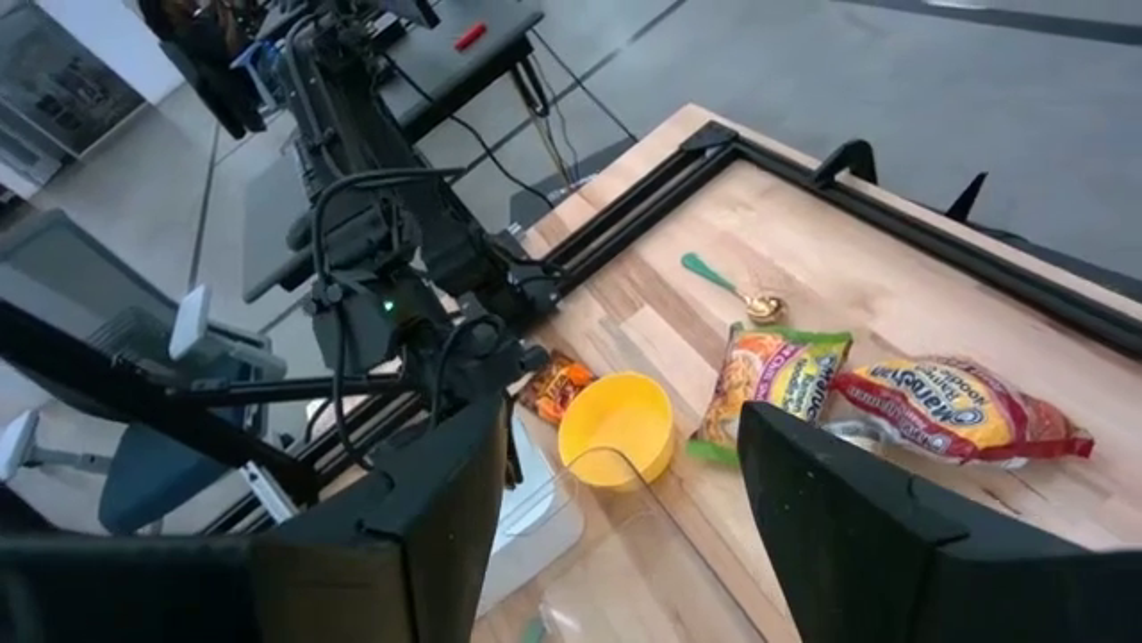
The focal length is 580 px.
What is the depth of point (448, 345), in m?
0.46
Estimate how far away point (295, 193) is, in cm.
129.0
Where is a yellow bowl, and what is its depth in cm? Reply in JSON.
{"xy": [620, 417], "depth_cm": 59.5}
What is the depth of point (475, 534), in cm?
8.5
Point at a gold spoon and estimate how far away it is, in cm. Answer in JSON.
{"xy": [762, 306], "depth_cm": 60.3}
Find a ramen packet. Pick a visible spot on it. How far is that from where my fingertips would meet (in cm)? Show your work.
Where the fingertips would meet: pixel (627, 422), depth ≈ 10.9 cm
Ramen packet: pixel (782, 359), depth ≈ 52.2 cm
Forward = object depth - fingertip depth = 52.2 - 10.9 = 41.3 cm
Right of the fingertips ≈ 18.0 cm
Down from the fingertips ≈ 1.4 cm
Total distance = √(forward² + right² + down²) = √(41.3² + 18.0² + 1.4²) = 45.1 cm
